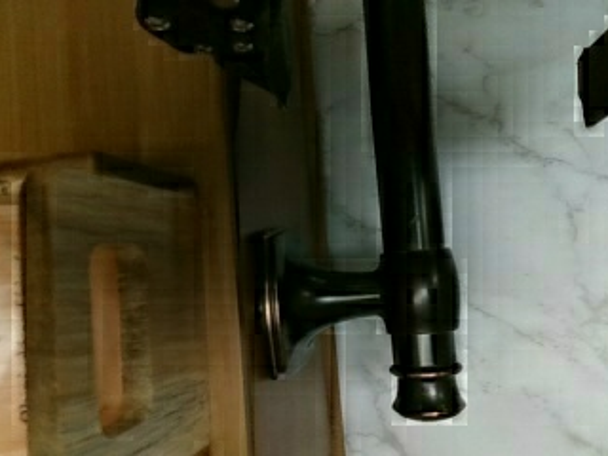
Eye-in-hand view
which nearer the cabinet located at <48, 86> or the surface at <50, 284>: The surface at <50, 284>.
